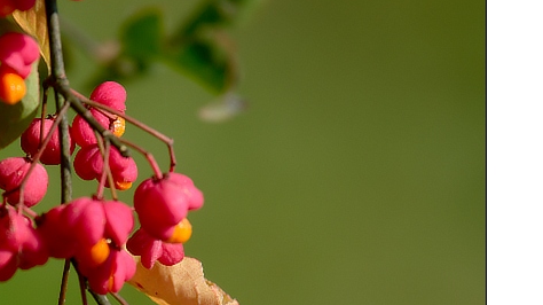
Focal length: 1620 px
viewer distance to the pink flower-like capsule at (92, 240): 23 cm.
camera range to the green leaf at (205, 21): 35 cm.
